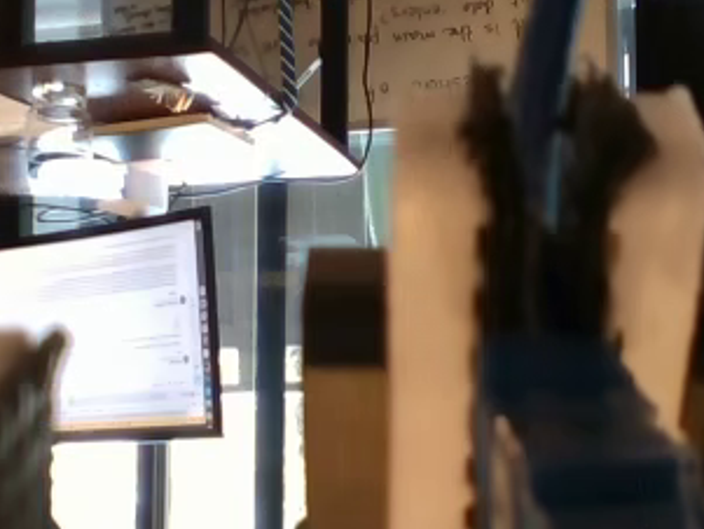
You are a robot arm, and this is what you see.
**Where along the depth axis is pixel column 646, row 352, counting from the camera, in meters? Digits only.**
0.10

**Where along the depth axis is pixel column 319, row 19, counting from the camera, in meters? Digits only.**
2.27

**Where along the depth axis is pixel column 377, row 108, counting from the camera, in meters? Digits only.**
2.46

**Where along the depth axis is pixel column 174, row 422, counting from the camera, in meters? Digits only.**
2.05

